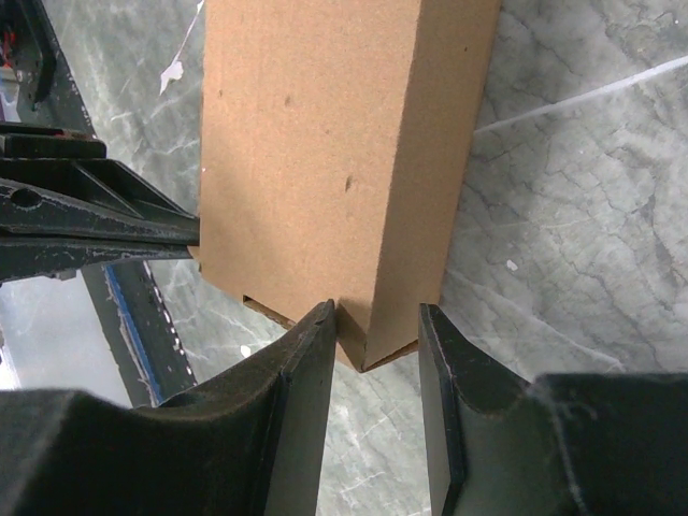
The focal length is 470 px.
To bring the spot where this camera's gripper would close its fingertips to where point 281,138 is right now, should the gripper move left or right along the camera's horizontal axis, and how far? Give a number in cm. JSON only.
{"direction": "left", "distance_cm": 3.2}

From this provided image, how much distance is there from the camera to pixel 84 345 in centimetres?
48.4

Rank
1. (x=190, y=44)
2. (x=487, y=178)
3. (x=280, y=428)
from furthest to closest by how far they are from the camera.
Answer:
(x=190, y=44)
(x=487, y=178)
(x=280, y=428)

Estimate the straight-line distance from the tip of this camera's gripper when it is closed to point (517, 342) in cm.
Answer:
5.3

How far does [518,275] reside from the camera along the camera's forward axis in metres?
0.157

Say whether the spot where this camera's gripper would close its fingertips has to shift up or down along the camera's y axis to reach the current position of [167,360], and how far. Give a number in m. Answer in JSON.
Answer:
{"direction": "down", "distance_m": 0.059}

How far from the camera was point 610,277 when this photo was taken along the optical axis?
0.136 m

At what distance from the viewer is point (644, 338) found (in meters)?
0.131

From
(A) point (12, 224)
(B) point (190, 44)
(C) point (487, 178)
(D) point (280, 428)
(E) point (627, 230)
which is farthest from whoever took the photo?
(B) point (190, 44)

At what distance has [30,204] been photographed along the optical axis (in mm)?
201

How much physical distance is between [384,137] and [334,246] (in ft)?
0.124

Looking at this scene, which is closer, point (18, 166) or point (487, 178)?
point (487, 178)

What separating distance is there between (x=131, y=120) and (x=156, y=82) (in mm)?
47

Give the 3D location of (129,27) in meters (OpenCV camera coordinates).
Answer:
(-0.142, -0.154, 0.327)

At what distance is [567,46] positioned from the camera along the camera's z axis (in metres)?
0.135

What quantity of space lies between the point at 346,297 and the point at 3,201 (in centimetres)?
14.4

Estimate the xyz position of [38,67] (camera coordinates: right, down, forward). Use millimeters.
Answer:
(-262, -165, 431)

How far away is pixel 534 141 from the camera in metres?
0.146

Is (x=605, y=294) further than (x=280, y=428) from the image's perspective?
Yes

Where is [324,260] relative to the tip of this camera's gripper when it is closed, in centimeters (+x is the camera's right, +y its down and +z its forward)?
(-1.8, -1.7, 0.1)

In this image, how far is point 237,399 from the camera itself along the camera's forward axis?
0.245 ft

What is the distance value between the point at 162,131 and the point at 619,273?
28.6cm

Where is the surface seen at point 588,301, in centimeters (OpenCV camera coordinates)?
(7.8, 1.4, 14.1)

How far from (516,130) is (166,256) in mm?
164

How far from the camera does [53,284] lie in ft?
1.723

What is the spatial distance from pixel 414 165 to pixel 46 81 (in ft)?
1.422

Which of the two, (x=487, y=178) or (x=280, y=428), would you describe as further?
(x=487, y=178)
